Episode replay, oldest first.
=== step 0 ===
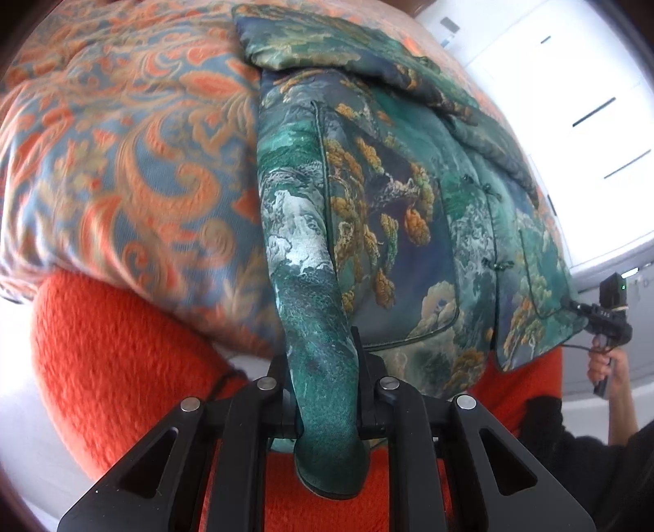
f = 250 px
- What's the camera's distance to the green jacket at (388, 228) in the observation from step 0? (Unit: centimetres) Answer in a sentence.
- The green jacket at (388, 228) in the observation from step 0 appears at a camera distance of 15.3 cm.
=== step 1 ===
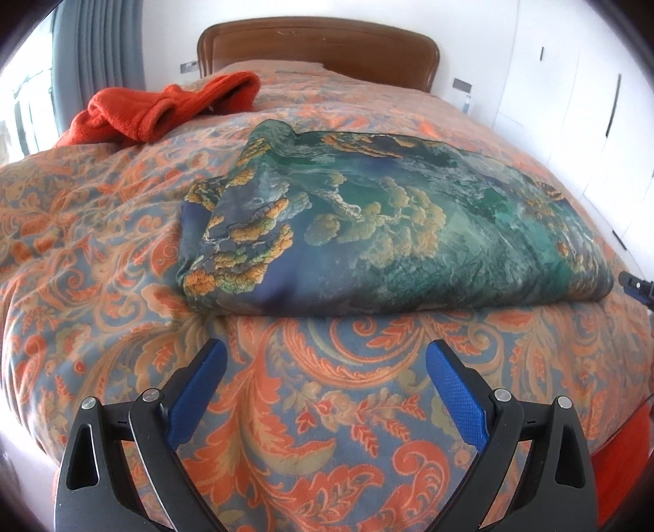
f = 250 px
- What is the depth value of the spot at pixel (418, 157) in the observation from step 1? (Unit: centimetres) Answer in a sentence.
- The estimated depth of the spot at pixel (418, 157) in the observation from step 1 from the camera is 26.3 cm.
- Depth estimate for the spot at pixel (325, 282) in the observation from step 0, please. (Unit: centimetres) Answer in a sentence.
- From where the picture was taken, the spot at pixel (325, 282) in the observation from step 0 is about 9.5 cm away.
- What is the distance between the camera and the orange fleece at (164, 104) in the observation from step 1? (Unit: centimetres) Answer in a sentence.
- The orange fleece at (164, 104) in the observation from step 1 lies at roughly 36.0 cm from the camera.
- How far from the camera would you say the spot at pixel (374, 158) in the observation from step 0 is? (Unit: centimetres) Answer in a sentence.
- Relative to the camera, the spot at pixel (374, 158) in the observation from step 0 sits at a depth of 16.6 cm.
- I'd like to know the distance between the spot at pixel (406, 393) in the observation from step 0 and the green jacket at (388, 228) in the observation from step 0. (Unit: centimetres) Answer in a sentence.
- Taking depth into account, the spot at pixel (406, 393) in the observation from step 0 and the green jacket at (388, 228) in the observation from step 0 are 10.6 cm apart.
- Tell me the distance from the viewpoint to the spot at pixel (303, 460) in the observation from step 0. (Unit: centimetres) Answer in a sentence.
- The range from the camera to the spot at pixel (303, 460) in the observation from step 0 is 6.9 cm.
